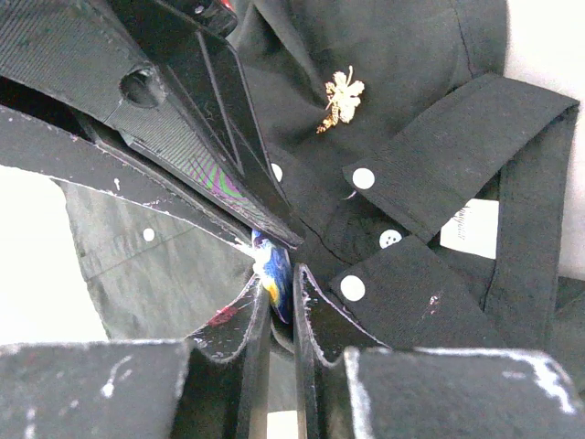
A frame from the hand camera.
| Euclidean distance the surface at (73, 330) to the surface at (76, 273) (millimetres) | 95 |
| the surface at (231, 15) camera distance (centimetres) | 12.1 |
